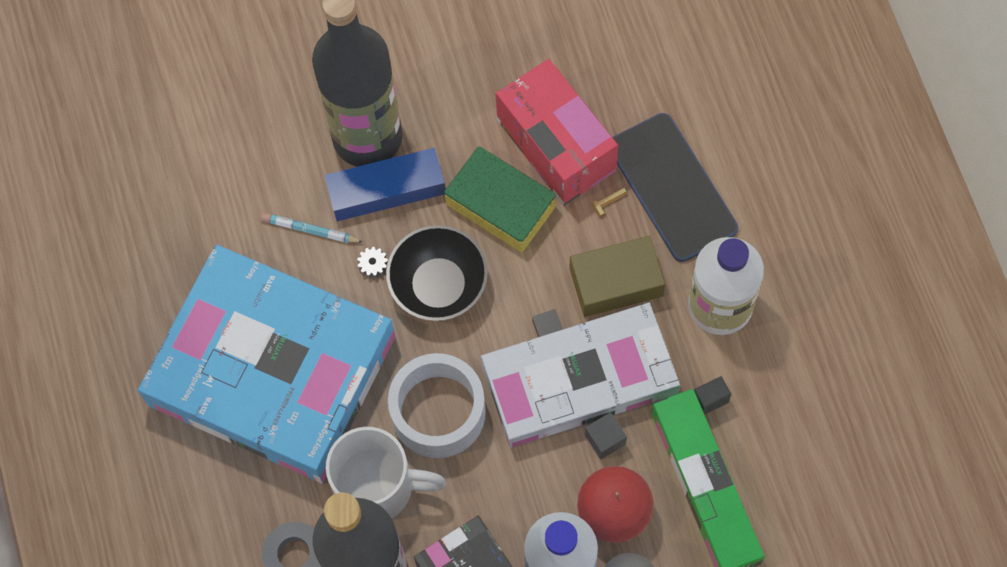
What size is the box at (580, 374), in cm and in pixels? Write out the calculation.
Actual size ≈ 18.2 cm
Opposite edges: (494, 402), (665, 347)
Size in pixels = √((665 − 494)² + (402 − 347)²) = 180 px
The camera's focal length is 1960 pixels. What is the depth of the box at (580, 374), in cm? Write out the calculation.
Depth = focal length × actual size ÷ size in pixels = 1960 × 18.2 ÷ 180 = 198.2 cm
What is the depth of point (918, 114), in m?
2.09
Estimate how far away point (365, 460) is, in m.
1.98
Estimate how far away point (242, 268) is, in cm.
199.0
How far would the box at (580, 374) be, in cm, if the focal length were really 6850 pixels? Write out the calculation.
Depth = focal length × actual size ÷ size in pixels = 6850 × 18.2 ÷ 180 = 692.6 cm
